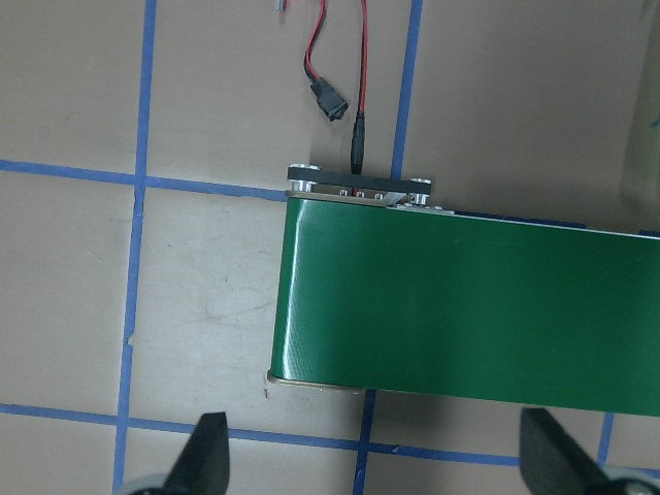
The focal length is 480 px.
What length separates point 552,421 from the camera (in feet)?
0.439

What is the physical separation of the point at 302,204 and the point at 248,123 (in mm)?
117

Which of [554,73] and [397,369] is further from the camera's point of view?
[554,73]

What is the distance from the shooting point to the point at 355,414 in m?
0.474

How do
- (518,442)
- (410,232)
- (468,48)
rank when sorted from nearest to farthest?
(410,232) → (468,48) → (518,442)

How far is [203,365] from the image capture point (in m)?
0.468

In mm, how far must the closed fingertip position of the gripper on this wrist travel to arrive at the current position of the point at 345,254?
232

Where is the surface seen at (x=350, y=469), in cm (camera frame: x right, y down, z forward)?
(1.7, 22.1, 48.0)

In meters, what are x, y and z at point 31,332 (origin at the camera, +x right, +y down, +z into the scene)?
(-0.293, 0.081, 0.464)

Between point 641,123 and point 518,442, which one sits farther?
point 518,442

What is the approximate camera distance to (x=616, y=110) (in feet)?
1.457

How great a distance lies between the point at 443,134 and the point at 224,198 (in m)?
0.214

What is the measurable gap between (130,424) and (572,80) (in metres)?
0.537

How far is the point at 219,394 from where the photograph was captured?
1.546 feet

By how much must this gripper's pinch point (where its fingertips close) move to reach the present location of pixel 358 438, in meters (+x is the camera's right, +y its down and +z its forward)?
(0.013, 0.132, 0.317)

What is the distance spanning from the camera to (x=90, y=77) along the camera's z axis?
1.440 ft

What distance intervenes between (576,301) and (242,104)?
0.338 m

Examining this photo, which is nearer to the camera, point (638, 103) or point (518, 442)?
point (638, 103)

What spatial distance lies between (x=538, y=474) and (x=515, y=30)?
417 mm

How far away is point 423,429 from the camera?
0.476 metres

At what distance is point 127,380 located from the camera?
47.0 cm

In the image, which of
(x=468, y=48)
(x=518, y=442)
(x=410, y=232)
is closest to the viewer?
(x=410, y=232)

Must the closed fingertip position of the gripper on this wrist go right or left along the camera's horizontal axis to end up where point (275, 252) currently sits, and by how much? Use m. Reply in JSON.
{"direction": "left", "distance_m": 0.067}

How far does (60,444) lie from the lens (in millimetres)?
476

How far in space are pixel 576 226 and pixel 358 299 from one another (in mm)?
230

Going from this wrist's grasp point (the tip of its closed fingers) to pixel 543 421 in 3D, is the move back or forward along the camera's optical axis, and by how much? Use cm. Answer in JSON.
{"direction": "back", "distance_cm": 2.7}

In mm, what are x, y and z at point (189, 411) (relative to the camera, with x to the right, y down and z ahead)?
(-142, 161, 473)
